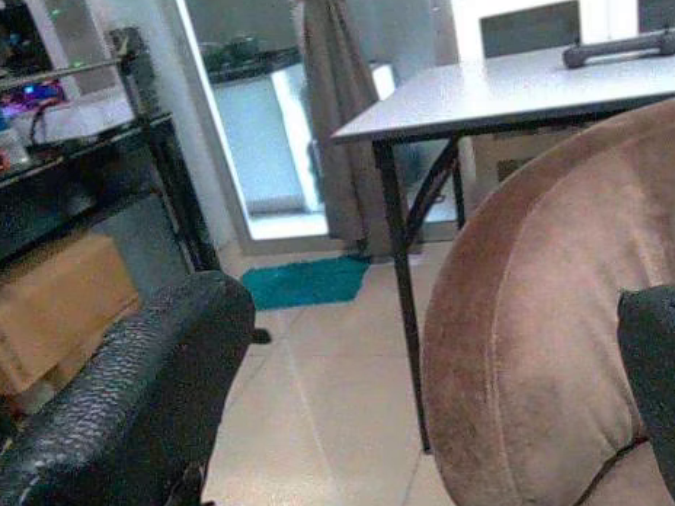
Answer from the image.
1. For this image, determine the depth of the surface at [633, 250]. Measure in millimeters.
602 millimeters.
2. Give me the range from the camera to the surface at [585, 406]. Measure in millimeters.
569 millimeters.
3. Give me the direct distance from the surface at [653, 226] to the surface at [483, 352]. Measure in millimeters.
246 millimeters.
